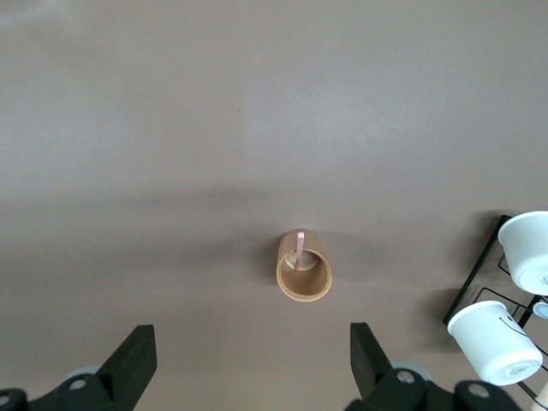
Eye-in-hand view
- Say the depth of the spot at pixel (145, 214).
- It's about 593 mm away.
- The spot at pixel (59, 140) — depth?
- Somewhere near 574 mm.
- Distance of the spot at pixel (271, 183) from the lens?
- Depth: 577 mm.
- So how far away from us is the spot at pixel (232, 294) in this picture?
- The spot at pixel (232, 294) sits about 614 mm away.
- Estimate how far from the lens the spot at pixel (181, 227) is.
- I'd estimate 595 mm.
